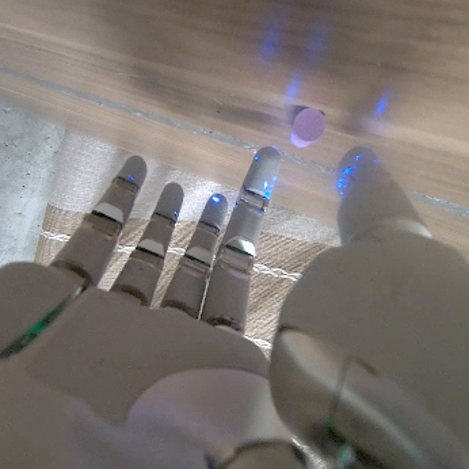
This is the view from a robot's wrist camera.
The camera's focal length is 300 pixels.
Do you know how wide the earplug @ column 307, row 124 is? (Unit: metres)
0.015 metres
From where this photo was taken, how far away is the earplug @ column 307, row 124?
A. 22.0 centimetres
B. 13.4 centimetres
B.
